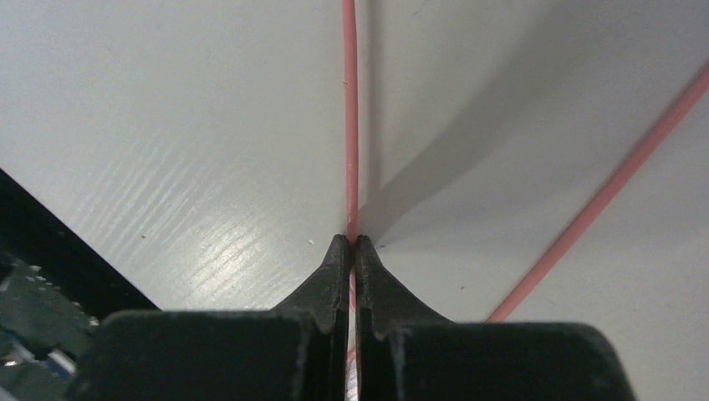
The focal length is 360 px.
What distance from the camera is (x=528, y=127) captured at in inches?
4.79

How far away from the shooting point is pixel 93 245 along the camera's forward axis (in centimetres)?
18.4

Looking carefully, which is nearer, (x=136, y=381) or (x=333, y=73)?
(x=136, y=381)

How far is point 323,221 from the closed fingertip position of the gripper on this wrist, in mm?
15

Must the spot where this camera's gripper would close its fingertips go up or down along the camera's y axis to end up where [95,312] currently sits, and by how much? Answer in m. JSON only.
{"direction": "down", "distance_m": 0.047}

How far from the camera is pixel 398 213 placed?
0.470ft

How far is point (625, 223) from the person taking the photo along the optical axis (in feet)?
0.416

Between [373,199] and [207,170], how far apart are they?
0.072 m

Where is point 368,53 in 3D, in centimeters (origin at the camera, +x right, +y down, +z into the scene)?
(0.4, -5.1, 12.3)

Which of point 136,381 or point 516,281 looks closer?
point 136,381

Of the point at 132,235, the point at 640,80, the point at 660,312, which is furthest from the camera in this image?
the point at 132,235

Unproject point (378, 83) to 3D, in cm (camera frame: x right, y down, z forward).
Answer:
(0.7, -4.1, 12.7)

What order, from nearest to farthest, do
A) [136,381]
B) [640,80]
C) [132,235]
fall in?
1. [136,381]
2. [640,80]
3. [132,235]

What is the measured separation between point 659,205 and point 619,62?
0.051m

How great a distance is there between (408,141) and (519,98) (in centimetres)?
3.9

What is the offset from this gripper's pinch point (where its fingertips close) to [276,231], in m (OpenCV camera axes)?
(-0.034, -0.003, 0.009)

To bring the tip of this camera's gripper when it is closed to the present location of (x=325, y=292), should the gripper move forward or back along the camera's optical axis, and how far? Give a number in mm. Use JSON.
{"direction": "back", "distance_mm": 62}

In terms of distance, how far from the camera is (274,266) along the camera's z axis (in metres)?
0.166

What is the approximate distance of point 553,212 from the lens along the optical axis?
0.428ft

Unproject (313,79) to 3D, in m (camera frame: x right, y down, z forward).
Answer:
(-0.016, -0.044, 0.130)

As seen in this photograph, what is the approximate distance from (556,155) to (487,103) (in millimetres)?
30

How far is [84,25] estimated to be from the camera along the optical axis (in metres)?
0.141

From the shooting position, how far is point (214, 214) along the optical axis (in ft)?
0.530

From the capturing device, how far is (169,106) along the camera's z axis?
14.6cm

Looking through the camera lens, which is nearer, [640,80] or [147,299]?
[640,80]

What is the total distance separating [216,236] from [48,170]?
3.52 inches

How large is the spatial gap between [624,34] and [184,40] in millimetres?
148
